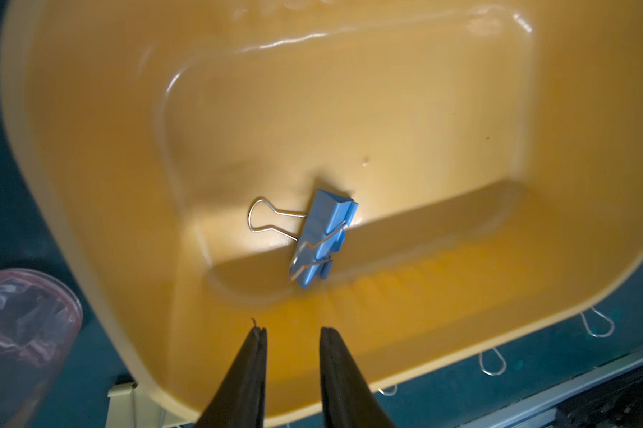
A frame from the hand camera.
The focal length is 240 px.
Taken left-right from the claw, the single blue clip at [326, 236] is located 18mm to the right.
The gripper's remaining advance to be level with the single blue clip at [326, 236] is 54mm.
